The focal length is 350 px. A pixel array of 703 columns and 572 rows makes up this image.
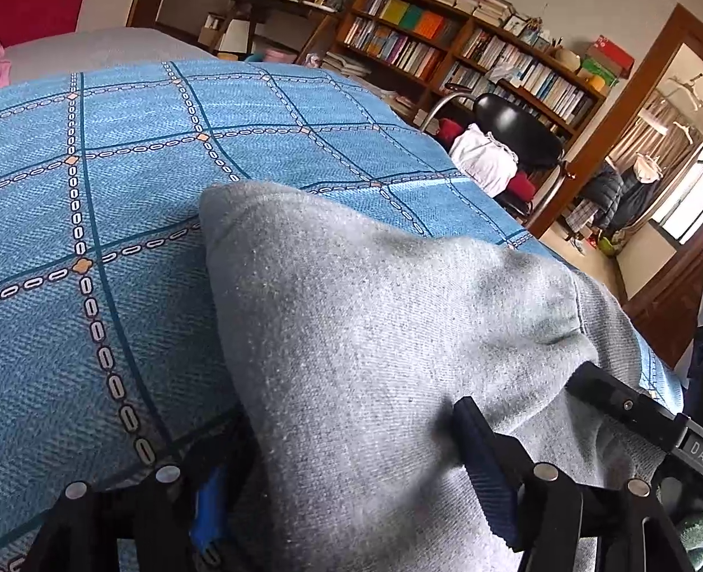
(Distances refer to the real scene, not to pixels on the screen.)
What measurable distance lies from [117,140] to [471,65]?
1915 mm

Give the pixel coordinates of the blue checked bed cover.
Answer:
[54,225]

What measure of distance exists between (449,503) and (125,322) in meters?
0.160

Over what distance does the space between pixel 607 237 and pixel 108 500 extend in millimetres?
5021

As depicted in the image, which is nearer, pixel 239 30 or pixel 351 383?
pixel 351 383

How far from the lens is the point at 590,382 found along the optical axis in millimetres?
140

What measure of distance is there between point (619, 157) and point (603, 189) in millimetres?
1474

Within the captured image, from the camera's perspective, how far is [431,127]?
50.42 inches

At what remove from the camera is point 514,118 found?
4.037 feet

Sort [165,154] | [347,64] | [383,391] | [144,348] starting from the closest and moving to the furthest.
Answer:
[383,391], [144,348], [165,154], [347,64]

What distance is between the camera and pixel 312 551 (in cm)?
6.9

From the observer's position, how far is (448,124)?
113.5 cm

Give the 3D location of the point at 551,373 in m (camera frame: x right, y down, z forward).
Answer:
(0.091, 0.038, 0.134)

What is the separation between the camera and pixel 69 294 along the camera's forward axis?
13.5 centimetres

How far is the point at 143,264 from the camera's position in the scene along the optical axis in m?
0.170

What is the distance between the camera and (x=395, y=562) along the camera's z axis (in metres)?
0.070

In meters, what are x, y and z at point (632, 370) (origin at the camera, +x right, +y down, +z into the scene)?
(0.172, 0.047, 0.154)

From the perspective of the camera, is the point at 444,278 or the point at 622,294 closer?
the point at 444,278
